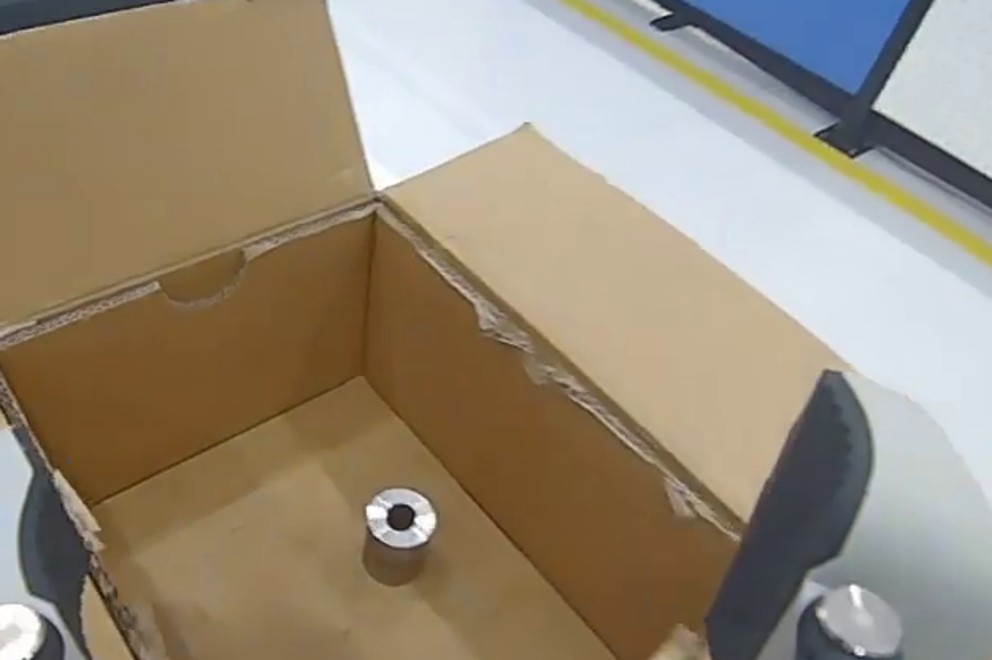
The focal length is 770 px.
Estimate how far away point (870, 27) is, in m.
2.061
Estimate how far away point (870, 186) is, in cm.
202.2
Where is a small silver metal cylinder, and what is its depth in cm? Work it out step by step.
Location: (399, 516)
Opposite edges: (400, 487), (400, 583)
Span in the image = 583 - 487 = 96 px
Actual span ≈ 5.4 cm
Distance = focal length × actual span / span in the image = 770 × 5.4 / 96 = 43.3 cm
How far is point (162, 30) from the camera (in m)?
0.371
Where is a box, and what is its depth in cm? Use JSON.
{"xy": [229, 335], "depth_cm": 45.1}
